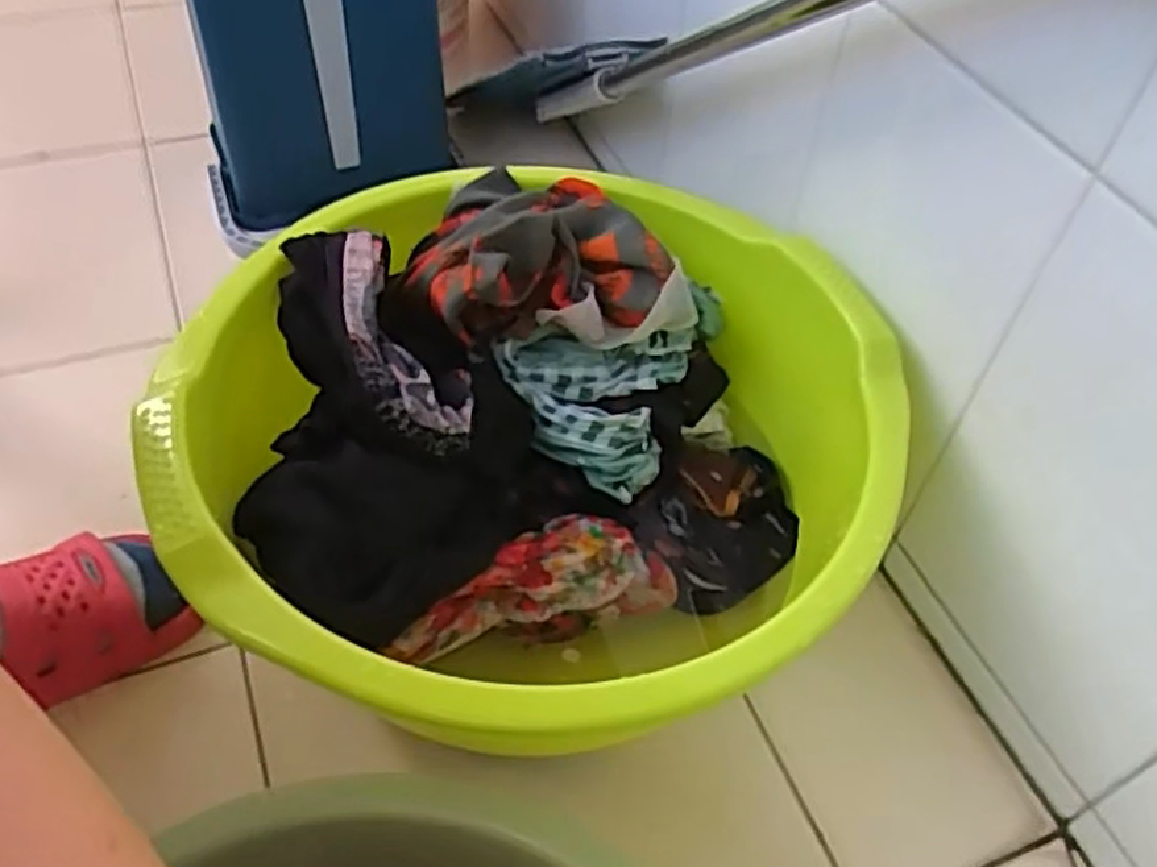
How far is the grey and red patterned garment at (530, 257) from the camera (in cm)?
60.7
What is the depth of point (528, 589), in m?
0.548
